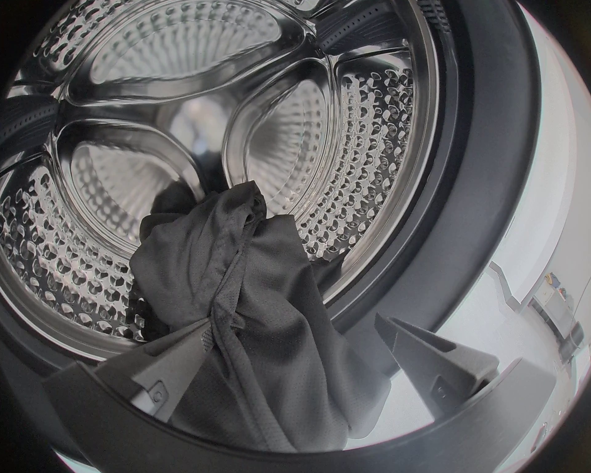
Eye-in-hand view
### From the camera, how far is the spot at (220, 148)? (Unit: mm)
186

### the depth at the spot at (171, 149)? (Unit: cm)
15.4

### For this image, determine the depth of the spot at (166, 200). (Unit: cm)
20.0

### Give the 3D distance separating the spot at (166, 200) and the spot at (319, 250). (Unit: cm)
26.9

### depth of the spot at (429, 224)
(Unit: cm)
9.6

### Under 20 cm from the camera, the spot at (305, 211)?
no

